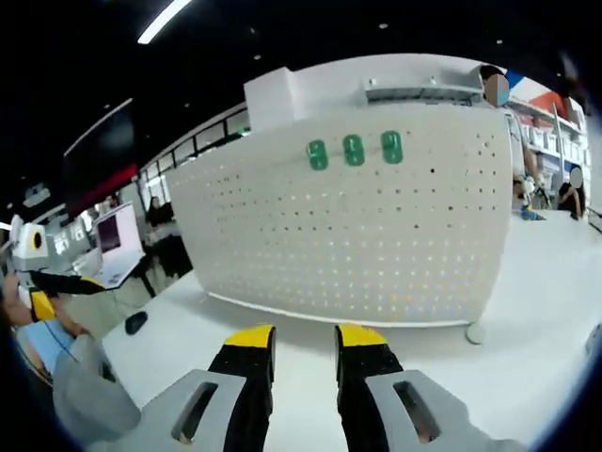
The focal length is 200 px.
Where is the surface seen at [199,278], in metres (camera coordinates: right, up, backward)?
(-0.309, -0.134, -0.524)

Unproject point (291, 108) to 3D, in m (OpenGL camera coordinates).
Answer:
(-0.180, 1.691, -2.341)

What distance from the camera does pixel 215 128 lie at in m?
3.667

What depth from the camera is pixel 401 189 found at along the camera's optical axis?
0.793 feet

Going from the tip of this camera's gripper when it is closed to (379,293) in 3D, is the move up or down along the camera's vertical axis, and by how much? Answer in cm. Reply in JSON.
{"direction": "down", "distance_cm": 4.8}

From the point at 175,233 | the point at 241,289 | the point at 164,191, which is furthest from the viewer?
the point at 164,191

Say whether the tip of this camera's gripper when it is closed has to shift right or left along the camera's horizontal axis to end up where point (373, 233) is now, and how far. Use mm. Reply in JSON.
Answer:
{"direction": "right", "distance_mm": 90}

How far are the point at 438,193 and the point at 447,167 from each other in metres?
0.039

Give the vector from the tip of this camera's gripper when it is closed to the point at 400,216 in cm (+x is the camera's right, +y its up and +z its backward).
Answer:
(12.2, 7.9, -12.8)

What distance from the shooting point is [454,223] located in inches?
8.86

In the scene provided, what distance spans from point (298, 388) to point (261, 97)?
3.163m

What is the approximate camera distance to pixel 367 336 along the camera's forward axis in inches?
3.42

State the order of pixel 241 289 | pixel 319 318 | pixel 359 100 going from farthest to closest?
pixel 359 100 > pixel 241 289 > pixel 319 318

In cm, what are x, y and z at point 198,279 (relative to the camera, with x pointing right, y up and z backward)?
(-31.6, -13.9, -52.9)

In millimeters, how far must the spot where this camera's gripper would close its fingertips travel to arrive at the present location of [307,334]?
273

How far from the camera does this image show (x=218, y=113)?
337.4 centimetres

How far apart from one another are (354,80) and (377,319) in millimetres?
2898

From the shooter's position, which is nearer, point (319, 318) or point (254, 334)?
point (254, 334)

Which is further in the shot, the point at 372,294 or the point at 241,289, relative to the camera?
the point at 241,289

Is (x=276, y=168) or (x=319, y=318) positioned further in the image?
(x=319, y=318)

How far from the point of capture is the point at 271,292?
414mm

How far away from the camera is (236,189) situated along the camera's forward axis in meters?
0.345

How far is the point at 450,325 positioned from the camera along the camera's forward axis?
10.92 inches

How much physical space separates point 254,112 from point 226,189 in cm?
282.2

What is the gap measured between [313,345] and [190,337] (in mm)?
293

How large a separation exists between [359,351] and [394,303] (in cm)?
28.0

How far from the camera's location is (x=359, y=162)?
9.83 inches
